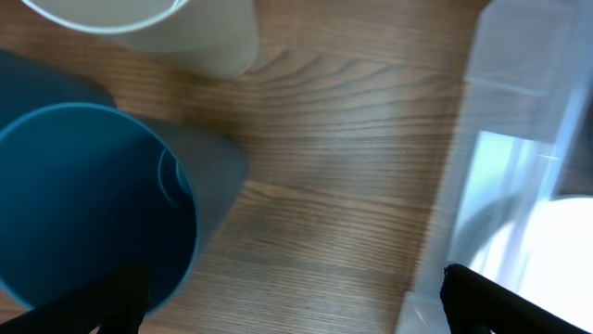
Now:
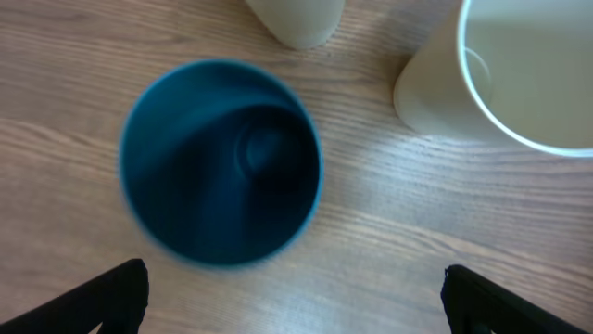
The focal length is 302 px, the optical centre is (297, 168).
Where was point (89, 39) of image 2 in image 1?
out of view
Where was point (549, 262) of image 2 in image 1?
[357, 196]
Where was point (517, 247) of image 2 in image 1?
[325, 185]
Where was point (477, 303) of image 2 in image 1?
on the gripper
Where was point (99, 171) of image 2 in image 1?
out of view
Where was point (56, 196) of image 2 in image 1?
out of view
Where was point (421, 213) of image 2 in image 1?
hidden
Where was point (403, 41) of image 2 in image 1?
out of view
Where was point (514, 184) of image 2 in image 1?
[313, 123]
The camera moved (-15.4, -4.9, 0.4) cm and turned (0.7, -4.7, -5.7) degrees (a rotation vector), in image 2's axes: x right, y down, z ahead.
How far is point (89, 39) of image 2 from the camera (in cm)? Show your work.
Match in image 1: out of view, so can't triangulate
Depth ~ 30.4 cm
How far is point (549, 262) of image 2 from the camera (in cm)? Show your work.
Match in image 1: (357, 196)
Lens distortion: small
With the camera's turn undone = (357, 196) rotated by (-0.7, 4.7, 5.7) degrees = (380, 208)
Shift in x = 380 - 549 = -169 px
Pixels from centre = 380 - 297 = 83 px
Depth = (focal length * move right - pixels from centre * move ahead) / shift = (302 * (-15.4) - 83 * 0.4) / (-169) = (-4650.8 - 33.2) / (-169) = -4684 / (-169) = 27.7 cm
